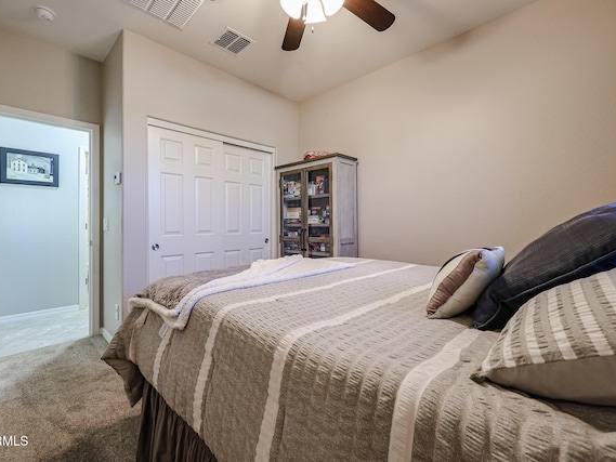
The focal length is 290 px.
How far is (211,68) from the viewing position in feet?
9.93

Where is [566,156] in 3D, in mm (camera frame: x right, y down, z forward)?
(1856, -538, 2179)

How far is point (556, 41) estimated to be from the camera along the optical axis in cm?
221

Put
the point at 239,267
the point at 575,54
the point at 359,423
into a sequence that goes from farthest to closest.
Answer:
1. the point at 575,54
2. the point at 239,267
3. the point at 359,423

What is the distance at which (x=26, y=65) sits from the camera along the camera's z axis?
2.41 m

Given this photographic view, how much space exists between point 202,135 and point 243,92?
0.77m

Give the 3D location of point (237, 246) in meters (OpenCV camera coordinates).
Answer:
(-0.81, 0.17, 3.30)

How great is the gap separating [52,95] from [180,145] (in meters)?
1.15

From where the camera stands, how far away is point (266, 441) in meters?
0.70

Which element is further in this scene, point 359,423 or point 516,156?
point 516,156

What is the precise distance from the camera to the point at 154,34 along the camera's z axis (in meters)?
2.49

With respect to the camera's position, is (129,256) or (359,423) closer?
(359,423)

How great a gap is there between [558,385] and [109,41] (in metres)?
3.57

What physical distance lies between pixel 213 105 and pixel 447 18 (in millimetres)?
2260

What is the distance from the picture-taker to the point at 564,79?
2.18 meters

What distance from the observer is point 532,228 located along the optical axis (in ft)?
7.54

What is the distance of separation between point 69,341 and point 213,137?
7.87 ft

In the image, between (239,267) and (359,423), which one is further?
(239,267)

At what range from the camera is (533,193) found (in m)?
2.30

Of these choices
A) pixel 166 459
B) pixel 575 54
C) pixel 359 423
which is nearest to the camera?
pixel 359 423

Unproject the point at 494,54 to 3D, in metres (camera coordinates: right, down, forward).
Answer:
(1.52, -1.45, 2.46)

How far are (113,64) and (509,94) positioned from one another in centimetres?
342

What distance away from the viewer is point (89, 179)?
9.26ft
